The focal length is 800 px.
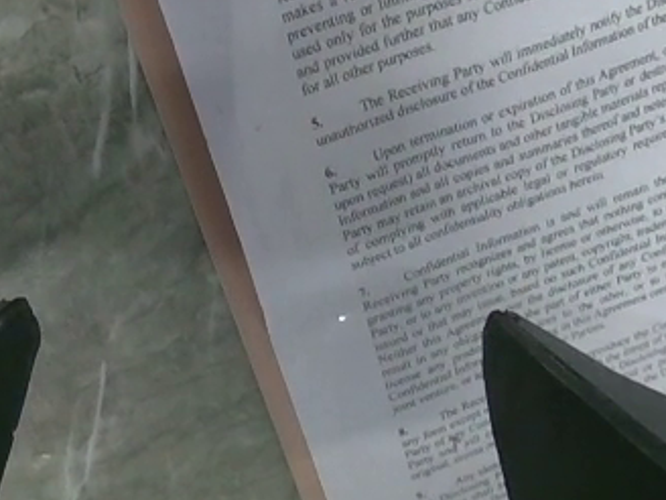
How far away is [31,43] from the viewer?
16.2 cm

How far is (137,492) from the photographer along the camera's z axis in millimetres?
213

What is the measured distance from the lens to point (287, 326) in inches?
8.08

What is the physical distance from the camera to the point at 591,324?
233mm

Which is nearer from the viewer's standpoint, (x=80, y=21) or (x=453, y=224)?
(x=80, y=21)

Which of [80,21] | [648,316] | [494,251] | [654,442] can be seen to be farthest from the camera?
[648,316]

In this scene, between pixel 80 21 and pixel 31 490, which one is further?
pixel 31 490

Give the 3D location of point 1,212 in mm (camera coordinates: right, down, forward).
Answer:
(-74, -8, 174)

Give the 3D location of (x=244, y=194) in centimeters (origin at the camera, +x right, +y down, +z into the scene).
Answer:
(-2.1, -1.3, 18.8)

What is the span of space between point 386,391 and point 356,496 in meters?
0.04

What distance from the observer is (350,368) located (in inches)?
8.50

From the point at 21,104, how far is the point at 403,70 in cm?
8.6

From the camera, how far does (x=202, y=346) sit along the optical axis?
201 mm

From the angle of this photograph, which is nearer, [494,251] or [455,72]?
[455,72]

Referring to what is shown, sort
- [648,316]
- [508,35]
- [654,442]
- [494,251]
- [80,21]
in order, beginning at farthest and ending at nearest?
[648,316] → [494,251] → [508,35] → [80,21] → [654,442]

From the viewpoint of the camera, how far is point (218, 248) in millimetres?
192

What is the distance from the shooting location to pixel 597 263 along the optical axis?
0.738ft

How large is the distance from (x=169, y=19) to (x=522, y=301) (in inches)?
4.79

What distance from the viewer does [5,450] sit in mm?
135

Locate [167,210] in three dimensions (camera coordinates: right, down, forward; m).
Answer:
(-0.039, -0.009, 0.185)

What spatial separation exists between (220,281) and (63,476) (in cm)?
6.7

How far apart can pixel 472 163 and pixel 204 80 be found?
71 mm

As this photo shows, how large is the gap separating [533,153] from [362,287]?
0.181ft
